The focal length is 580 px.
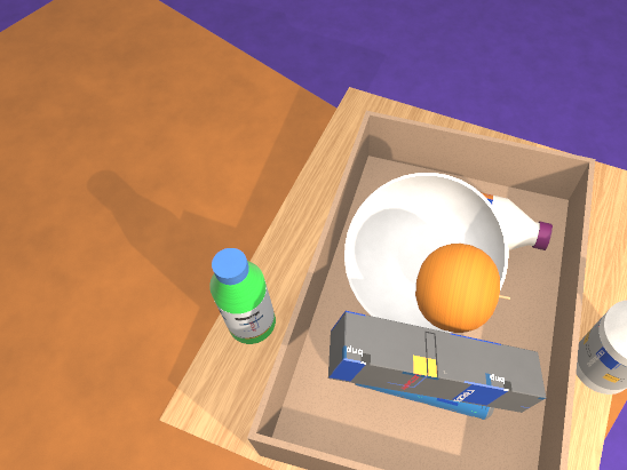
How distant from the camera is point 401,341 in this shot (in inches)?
18.14

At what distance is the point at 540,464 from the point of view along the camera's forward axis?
0.513 meters

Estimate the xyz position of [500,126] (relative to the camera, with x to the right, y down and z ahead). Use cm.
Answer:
(57.6, -33.5, 175.9)

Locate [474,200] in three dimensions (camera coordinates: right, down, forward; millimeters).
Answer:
(159, -34, 566)

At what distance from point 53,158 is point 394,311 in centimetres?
46.8

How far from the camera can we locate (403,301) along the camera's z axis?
60.3 cm

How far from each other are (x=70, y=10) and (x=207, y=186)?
0.400 meters

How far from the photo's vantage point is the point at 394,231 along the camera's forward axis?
0.618m

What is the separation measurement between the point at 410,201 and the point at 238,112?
0.294 m

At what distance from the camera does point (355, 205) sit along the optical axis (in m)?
0.688

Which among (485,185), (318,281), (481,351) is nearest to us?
(481,351)

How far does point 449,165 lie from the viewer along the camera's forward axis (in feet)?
2.270

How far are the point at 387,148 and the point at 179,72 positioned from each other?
1.052ft

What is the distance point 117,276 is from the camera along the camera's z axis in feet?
2.170

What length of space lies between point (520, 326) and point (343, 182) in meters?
0.241

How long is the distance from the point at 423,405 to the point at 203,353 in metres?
0.230

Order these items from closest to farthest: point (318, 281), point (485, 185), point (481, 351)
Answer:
point (481, 351)
point (318, 281)
point (485, 185)

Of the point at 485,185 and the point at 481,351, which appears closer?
the point at 481,351

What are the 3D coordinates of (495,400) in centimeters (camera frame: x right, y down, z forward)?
(15.6, 14.2, 48.2)

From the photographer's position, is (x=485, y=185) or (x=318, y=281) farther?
(x=485, y=185)

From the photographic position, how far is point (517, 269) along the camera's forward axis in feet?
2.068

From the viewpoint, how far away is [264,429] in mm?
515
